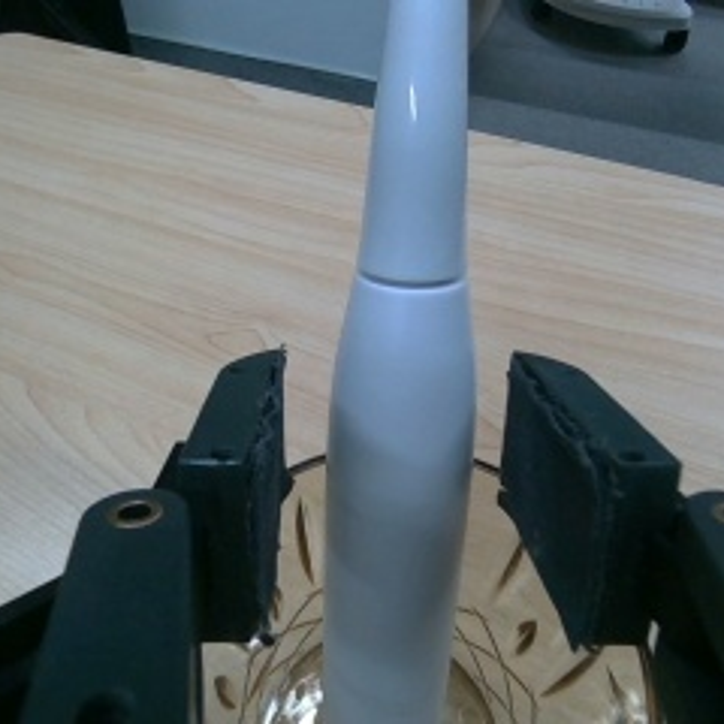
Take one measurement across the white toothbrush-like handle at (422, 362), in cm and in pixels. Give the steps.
Actual size ≈ 2.0 cm
Endpoints: (335, 359), (474, 365)
Apparent size = sqrt((474 - 335)^2 + (365 - 359)^2) = 139 px
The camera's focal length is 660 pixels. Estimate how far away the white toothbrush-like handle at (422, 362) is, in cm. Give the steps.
Depth = focal length * actual size / apparent size = 660 * 2.0 / 139 = 9.5 cm
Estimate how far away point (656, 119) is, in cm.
135.1
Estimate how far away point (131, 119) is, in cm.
37.8
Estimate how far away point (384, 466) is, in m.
0.092
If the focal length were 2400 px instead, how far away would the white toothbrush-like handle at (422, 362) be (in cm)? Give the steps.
Depth = focal length * actual size / apparent size = 2400 * 2.0 / 139 = 34.5 cm
